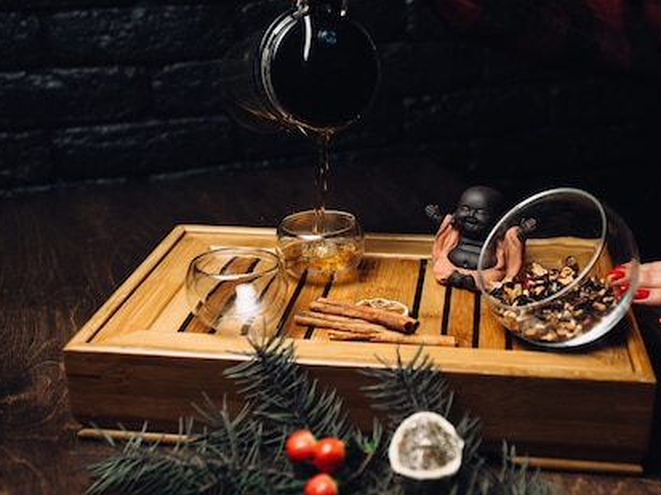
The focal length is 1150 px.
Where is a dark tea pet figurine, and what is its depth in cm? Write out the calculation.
Pixel: (471, 241)
Edge pixels: (466, 289), (482, 186)
Apparent size = √((482 − 466)² + (289 − 186)²) = 104 px
Actual size ≈ 7.6 cm
Depth = focal length × actual size ÷ apparent size = 1150 × 7.6 ÷ 104 = 84.0 cm
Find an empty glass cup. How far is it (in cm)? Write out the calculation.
Pixel: (236, 290)
Edge pixels: (186, 282), (285, 298)
Apparent size = √((285 − 186)² + (298 − 282)²) = 100 px
Actual size ≈ 6.8 cm
Depth = focal length × actual size ÷ apparent size = 1150 × 6.8 ÷ 100 = 78.2 cm
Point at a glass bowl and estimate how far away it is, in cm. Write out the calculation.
Pixel: (559, 269)
Edge pixels: (492, 311), (626, 226)
Apparent size = √((626 − 492)² + (311 − 226)²) = 159 px
Actual size ≈ 10.8 cm
Depth = focal length × actual size ÷ apparent size = 1150 × 10.8 ÷ 159 = 78.1 cm
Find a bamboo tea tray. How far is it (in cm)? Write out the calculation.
Pixel: (477, 370)
Edge pixels: (84, 327), (650, 390)
Apparent size = √((650 − 84)² + (390 − 327)²) = 569 px
Actual size ≈ 36.0 cm
Depth = focal length × actual size ÷ apparent size = 1150 × 36.0 ÷ 569 = 72.8 cm
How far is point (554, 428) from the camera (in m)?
0.707
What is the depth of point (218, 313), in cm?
76.9
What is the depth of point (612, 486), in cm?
69.7
